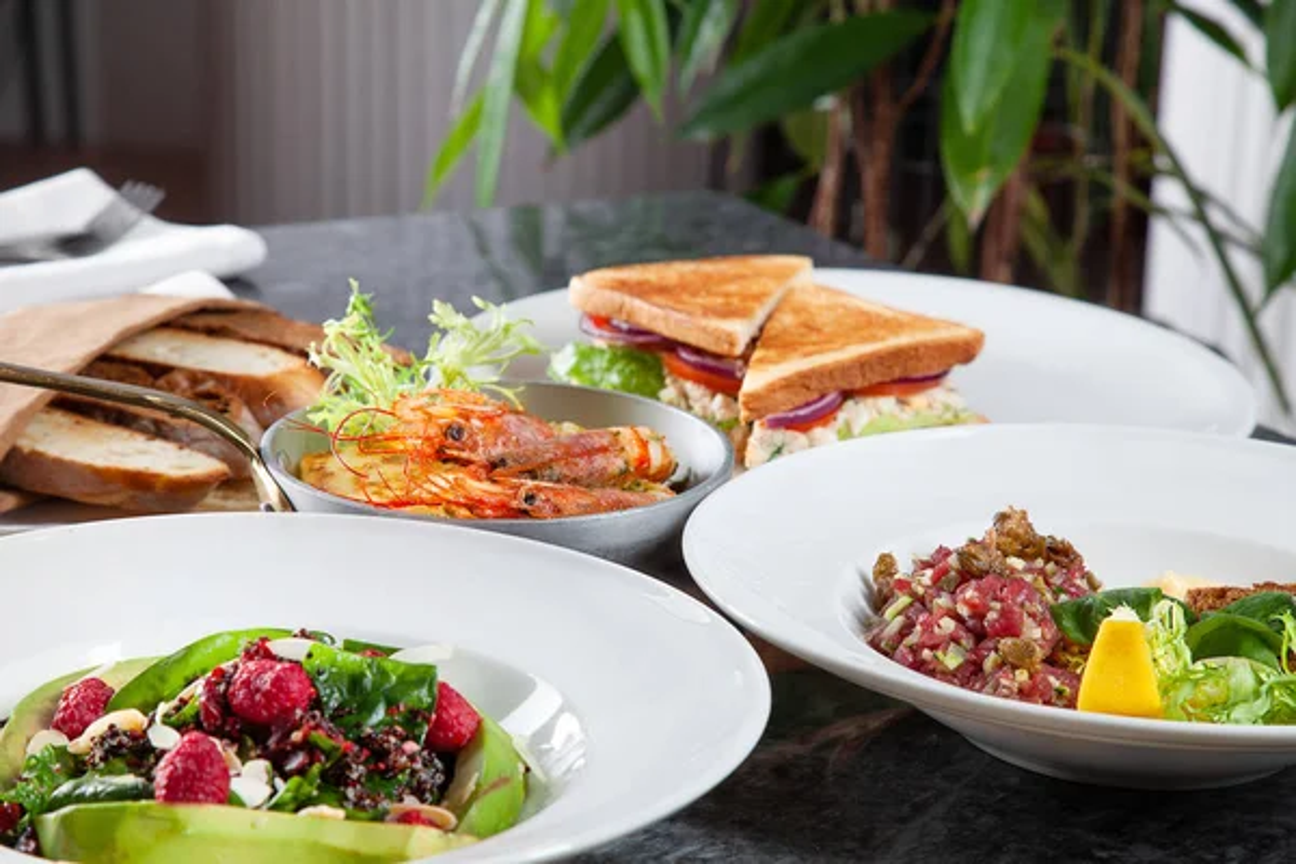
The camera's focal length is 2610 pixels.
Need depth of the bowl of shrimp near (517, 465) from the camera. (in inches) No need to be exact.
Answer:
Somewhere near 34 inches.
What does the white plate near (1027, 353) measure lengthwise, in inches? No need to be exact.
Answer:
That's around 12 inches.
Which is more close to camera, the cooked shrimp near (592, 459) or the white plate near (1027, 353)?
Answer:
The cooked shrimp, I think.
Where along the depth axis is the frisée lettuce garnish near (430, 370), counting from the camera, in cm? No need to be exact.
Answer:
99 centimeters.
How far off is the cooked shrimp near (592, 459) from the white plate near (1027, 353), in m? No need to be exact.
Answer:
It's about 0.32 meters.
